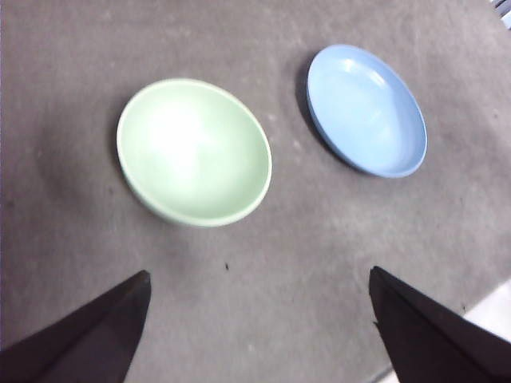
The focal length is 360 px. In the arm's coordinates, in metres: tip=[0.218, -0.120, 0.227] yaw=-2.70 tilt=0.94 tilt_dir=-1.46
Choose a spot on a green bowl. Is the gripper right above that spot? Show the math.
Green bowl: pixel (195, 149)
Going straight down, the gripper lands at: (158, 346)
Offset right in the image ≈ 0.008 m
Offset up in the image ≈ 0.180 m
Image right, in the arm's axes = (cos(yaw), sin(yaw)) = (cos(-2.70), sin(-2.70)) = (-0.904, -0.427)
Image up, in the arm's axes = (-sin(yaw), cos(yaw)) = (0.427, -0.904)
Move = offset right * image right + offset up * image up = 0.008 * (-0.904, -0.427) + 0.180 * (0.427, -0.904) = (0.070, -0.166) m
New position = tip + move = (0.218, -0.120) + (0.070, -0.166) = (0.288, -0.286) m
Distance to move = sqrt(0.070^2 + (-0.166)^2) = 0.180 m
Lined up (within 0.02 m)? 0.180 >= 0.02, so no
